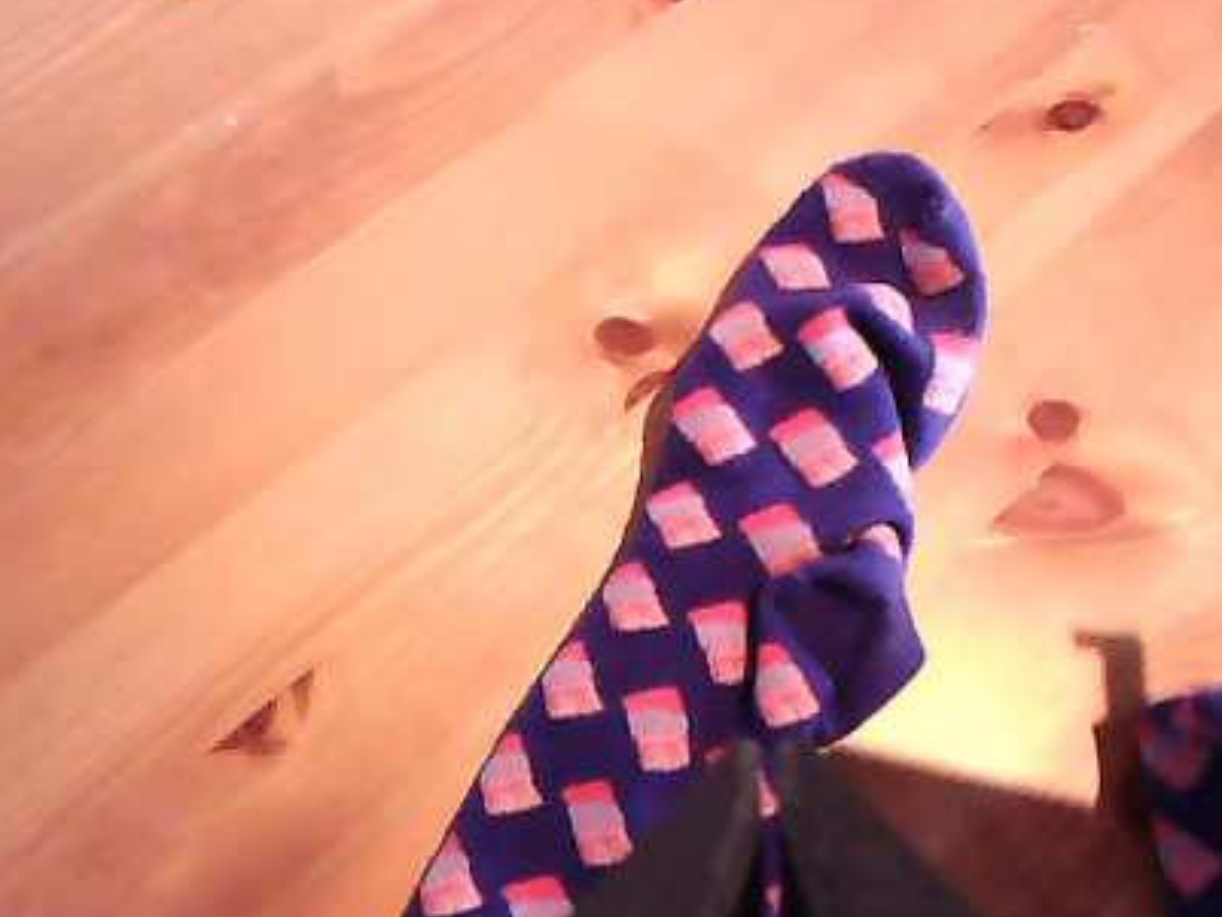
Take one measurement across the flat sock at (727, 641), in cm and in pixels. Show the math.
Real size ~ 7.9 cm
Endpoints: (602, 580), (873, 713)
Size in the image = sqrt((873 - 602)**2 + (713 - 580)**2) = 302 px
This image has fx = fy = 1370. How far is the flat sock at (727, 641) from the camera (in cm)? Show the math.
Distance from the camera = focal length * real size / size in the image = 1370 * 7.9 / 302 = 35.8 cm
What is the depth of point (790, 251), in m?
0.390
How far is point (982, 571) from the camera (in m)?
0.395
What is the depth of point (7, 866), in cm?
33.9
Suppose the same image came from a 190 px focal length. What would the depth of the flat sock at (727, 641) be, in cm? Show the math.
Distance from the camera = focal length * real size / size in the image = 190 * 7.9 / 302 = 5.0 cm
